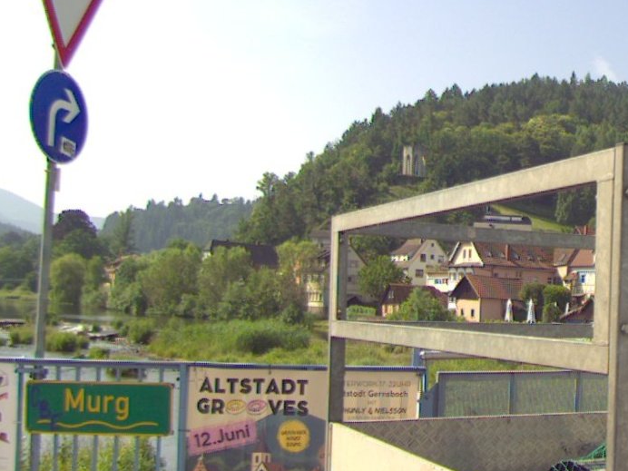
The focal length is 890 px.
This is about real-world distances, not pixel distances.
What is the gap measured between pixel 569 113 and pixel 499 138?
0.37 m

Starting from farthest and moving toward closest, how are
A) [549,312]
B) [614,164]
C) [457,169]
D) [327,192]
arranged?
[327,192] → [457,169] → [549,312] → [614,164]

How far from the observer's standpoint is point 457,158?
89.7 inches

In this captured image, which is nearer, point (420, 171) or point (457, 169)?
point (457, 169)

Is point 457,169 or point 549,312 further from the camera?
point 457,169

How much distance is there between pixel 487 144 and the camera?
2073mm

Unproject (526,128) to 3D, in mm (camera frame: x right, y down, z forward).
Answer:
(472, -234, 1966)

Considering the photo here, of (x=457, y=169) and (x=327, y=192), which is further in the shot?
(x=327, y=192)

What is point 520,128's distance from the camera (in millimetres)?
1977

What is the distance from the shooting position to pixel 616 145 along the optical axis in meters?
1.55

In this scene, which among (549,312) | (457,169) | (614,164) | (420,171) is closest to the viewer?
(614,164)

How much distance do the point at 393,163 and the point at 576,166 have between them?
3.14 feet

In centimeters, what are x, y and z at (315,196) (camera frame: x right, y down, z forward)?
(2, -14, 332)

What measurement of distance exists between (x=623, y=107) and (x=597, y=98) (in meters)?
0.13

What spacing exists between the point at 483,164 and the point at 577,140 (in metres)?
0.57

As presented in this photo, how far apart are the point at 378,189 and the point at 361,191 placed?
0.18 metres

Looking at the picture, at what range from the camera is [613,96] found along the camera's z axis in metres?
1.55

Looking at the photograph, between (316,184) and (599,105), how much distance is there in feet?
5.63

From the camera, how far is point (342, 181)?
3108 millimetres

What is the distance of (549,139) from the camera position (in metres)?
1.89

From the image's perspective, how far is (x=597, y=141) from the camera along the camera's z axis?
1556 mm

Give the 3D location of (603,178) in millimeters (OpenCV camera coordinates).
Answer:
(511, -101, 1531)

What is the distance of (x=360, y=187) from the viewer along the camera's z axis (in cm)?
295
